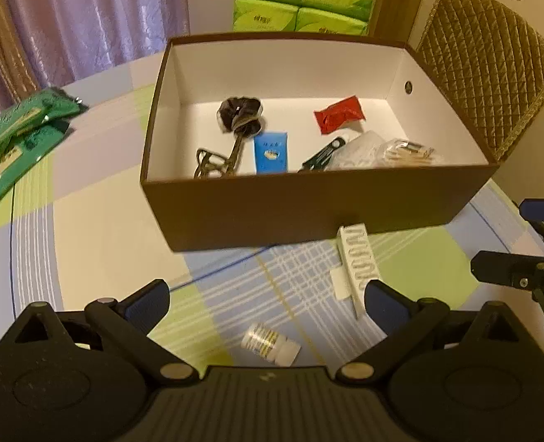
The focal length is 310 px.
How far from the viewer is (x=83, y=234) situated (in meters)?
0.302

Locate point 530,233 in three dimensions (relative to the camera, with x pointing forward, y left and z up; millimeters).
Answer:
(344, -390, -24)

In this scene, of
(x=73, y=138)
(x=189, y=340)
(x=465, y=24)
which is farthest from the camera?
(x=465, y=24)

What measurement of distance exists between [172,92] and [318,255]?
264 mm

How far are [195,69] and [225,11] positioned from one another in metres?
0.681

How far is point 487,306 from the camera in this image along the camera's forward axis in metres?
0.082

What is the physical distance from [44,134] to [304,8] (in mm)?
488

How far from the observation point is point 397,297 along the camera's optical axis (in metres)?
0.112

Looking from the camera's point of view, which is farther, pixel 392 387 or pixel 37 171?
pixel 37 171

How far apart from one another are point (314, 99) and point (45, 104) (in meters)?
0.425

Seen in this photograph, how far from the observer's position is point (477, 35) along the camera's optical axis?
0.577m

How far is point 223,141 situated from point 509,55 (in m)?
0.757

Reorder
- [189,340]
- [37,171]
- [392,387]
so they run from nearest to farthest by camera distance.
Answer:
1. [392,387]
2. [189,340]
3. [37,171]

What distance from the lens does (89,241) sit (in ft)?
0.980

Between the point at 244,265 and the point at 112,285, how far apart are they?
13.8 centimetres

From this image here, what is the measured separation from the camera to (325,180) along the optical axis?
0.228 m

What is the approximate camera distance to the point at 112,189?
1.104 feet

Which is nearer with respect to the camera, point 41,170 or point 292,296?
point 292,296

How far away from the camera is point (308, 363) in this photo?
0.257 metres

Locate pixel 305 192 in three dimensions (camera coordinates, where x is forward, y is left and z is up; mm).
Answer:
(239, -26, 22)

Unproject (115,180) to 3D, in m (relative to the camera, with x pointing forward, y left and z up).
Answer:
(0.344, 0.193, 0.049)

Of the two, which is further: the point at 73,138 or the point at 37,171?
the point at 73,138

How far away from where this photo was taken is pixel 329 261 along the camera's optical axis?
1.031 feet
